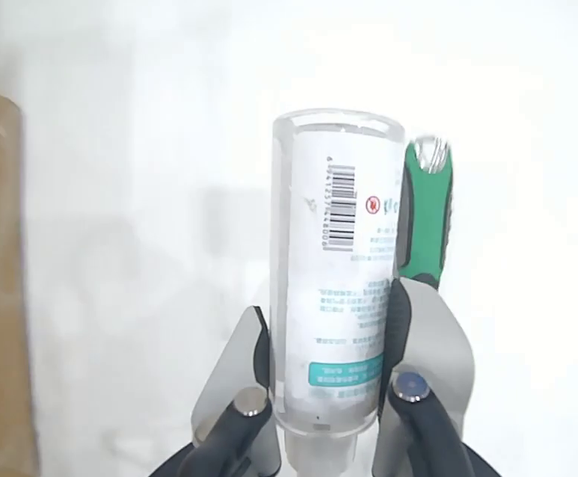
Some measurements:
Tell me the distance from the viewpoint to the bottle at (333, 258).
~9.0 cm
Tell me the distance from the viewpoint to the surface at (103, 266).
~23.3 cm
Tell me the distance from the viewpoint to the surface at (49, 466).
~22.7 cm
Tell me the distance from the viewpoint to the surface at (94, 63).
~24.4 cm
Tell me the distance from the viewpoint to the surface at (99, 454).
~22.3 cm
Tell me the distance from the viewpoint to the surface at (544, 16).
~20.9 cm
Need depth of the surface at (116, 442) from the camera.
~22.3 cm
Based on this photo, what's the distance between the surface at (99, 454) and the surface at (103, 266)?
~11.7 cm
